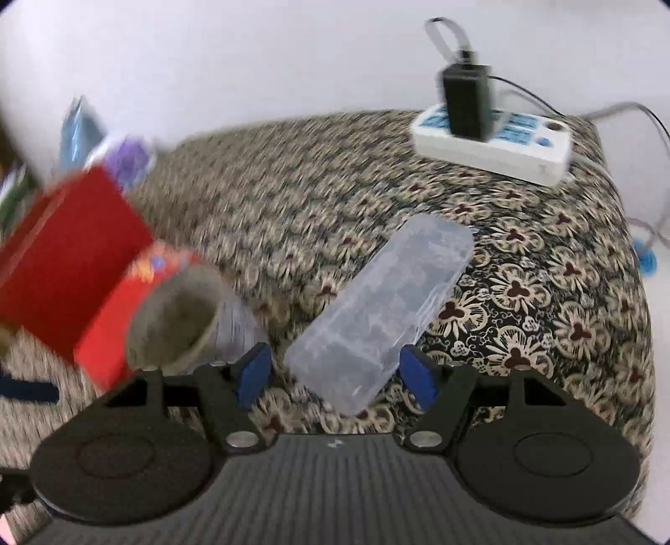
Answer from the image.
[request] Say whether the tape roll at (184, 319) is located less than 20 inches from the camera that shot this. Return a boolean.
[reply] True
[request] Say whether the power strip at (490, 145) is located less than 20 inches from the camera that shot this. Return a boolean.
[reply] True
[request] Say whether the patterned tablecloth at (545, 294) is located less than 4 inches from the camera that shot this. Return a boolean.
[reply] False
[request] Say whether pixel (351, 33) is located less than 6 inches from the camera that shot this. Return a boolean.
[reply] False
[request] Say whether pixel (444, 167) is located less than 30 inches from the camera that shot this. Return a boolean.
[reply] True
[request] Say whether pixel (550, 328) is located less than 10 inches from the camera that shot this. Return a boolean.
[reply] True
